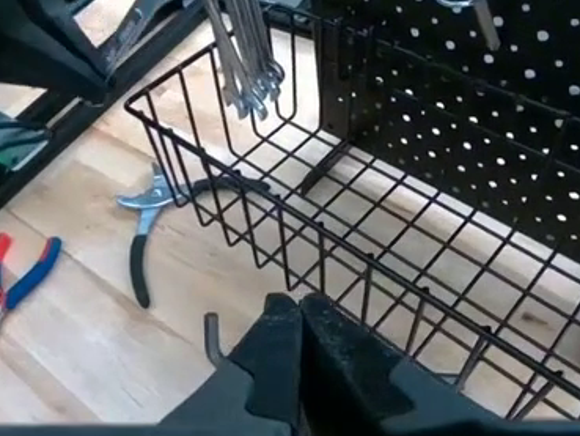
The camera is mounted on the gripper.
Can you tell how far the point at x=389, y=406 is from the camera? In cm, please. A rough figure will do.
Roughly 6 centimetres.
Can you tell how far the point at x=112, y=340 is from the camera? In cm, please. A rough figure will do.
Roughly 41 centimetres.
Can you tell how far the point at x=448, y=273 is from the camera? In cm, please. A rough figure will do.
Roughly 41 centimetres.
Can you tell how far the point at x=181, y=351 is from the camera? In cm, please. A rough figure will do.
Roughly 40 centimetres.
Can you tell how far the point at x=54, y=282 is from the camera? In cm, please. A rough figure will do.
Roughly 45 centimetres.
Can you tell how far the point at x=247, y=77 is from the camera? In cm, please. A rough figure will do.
Roughly 32 centimetres.
